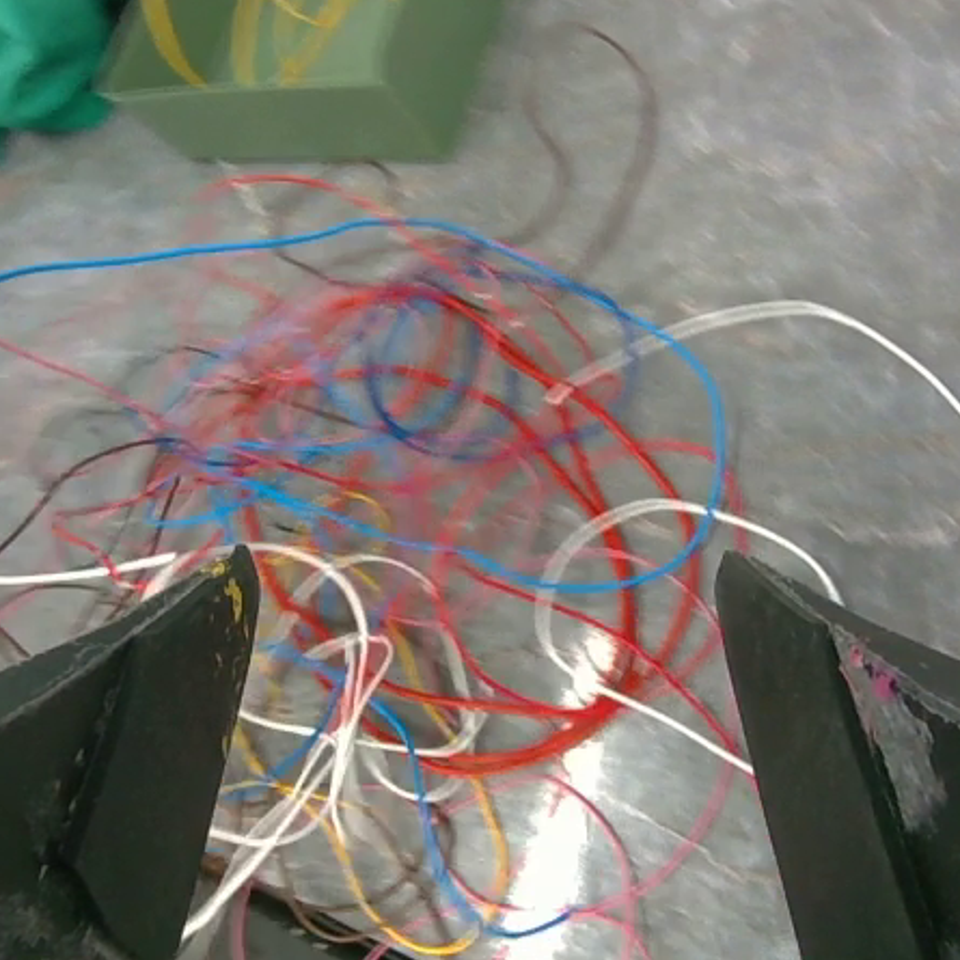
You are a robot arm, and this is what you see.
> What forward distance along the gripper's axis separates the fingertips from the green tray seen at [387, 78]? Reply in plain English.
About 27.2 centimetres, forward only.
> Quick one: lateral offset from the jaws to the green tray? Reply in plain English.
From here, 4.2 centimetres left.
